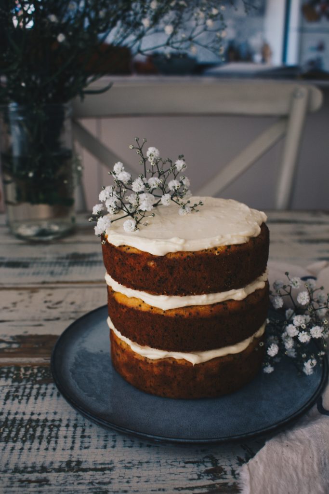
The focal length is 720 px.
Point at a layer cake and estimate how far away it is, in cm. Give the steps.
Location: (188, 298)
Edge pixels: (170, 396), (207, 198)
Apparent size = sqrt((207 - 170)^2 + (396 - 198)^2) = 201 px
True size ≈ 18.1 cm
Depth = focal length * true size / apparent size = 720 * 18.1 / 201 = 64.8 cm
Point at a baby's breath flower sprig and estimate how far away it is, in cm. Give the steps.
Location: (143, 190)
Edge pixels: (89, 219), (186, 167)
Apparent size = sqrt((186 - 89)^2 + (219 - 167)^2) = 110 px
True size ≈ 10.4 cm
Depth = focal length * true size / apparent size = 720 * 10.4 / 110 = 68.1 cm
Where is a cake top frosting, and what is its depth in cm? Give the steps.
Location: (191, 227)
Edge pixels: (107, 240), (266, 217)
Apparent size = sqrt((266 - 107)^2 + (240 - 217)^2) = 161 px
True size ≈ 14.4 cm
Depth = focal length * true size / apparent size = 720 * 14.4 / 161 = 64.4 cm
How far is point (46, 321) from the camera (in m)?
0.793
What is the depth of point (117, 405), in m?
0.630
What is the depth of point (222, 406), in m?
0.636
